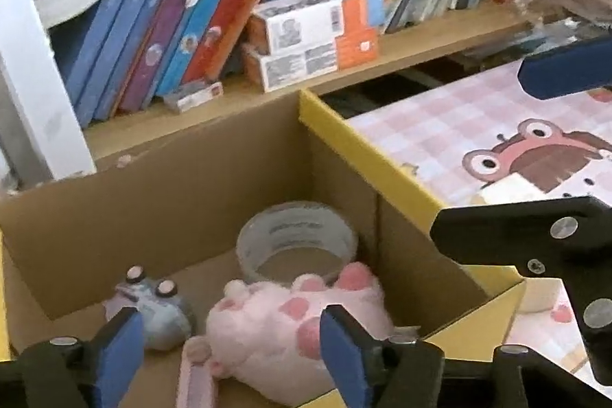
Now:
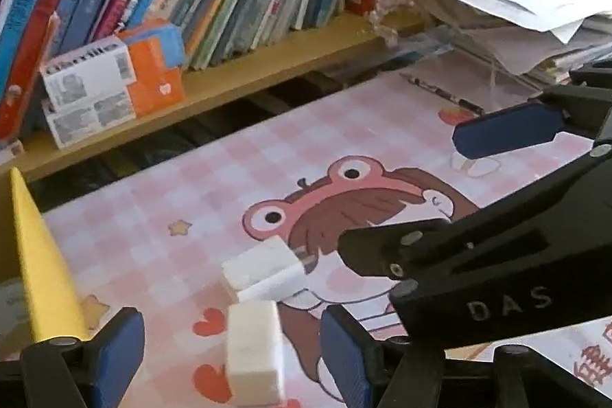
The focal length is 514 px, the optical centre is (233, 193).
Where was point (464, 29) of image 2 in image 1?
[596, 21]
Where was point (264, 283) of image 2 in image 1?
hidden
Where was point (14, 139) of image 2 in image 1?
[214, 80]
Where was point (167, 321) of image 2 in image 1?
hidden
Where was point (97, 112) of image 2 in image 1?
[306, 60]
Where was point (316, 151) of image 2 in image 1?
[499, 113]
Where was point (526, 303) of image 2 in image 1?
on the gripper
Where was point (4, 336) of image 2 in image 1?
[264, 266]
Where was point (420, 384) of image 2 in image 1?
on the gripper
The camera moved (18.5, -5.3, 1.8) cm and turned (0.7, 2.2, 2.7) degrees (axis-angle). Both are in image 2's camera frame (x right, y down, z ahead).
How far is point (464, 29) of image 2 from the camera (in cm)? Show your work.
In image 1: (596, 21)
Lens distortion: too large to triangulate
Estimated depth ~ 51.3 cm
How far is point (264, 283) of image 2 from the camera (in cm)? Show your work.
In image 1: hidden, so can't triangulate
Estimated depth ~ 33.7 cm
